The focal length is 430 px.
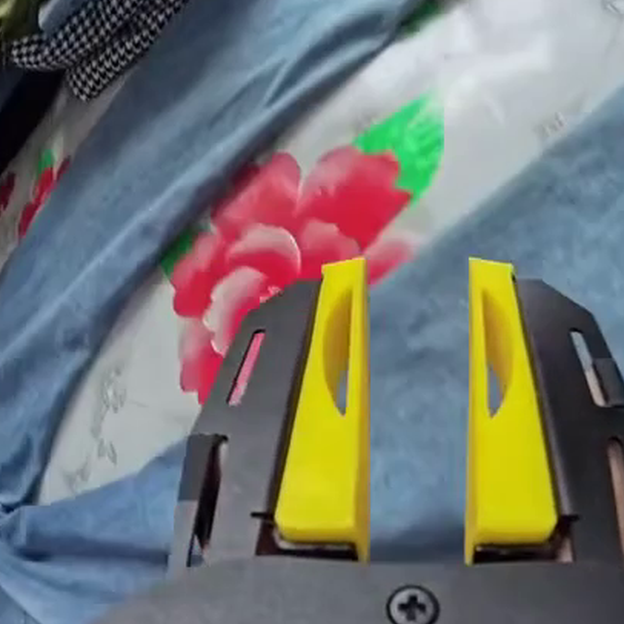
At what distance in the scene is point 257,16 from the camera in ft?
1.097

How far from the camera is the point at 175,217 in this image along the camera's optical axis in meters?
0.329

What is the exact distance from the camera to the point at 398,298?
22.7 cm

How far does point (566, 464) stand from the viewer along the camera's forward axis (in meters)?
0.062

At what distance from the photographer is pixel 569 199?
0.611 feet

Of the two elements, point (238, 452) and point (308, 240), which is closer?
point (238, 452)

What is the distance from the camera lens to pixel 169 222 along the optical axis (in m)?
0.333

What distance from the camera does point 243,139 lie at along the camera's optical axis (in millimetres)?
303

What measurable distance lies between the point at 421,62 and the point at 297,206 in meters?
0.128

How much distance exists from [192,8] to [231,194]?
0.233 meters

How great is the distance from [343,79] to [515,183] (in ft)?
0.492

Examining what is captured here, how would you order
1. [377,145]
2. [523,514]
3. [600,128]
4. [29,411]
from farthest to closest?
[29,411] → [377,145] → [600,128] → [523,514]

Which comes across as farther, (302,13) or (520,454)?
(302,13)

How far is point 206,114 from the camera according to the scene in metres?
0.342

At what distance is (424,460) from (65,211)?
1.437ft

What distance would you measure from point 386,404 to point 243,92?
0.264 meters

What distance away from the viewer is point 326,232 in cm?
26.3

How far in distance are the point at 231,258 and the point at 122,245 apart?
129 millimetres

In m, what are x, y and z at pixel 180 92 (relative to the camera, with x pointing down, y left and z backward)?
(-0.198, 0.130, -0.367)

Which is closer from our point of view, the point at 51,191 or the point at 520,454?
the point at 520,454

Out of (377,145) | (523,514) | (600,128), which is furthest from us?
(377,145)

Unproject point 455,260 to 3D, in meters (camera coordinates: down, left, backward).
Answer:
(-0.027, -0.075, -0.215)

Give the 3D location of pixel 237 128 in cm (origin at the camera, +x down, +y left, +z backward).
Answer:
(-14.0, 6.2, -31.8)
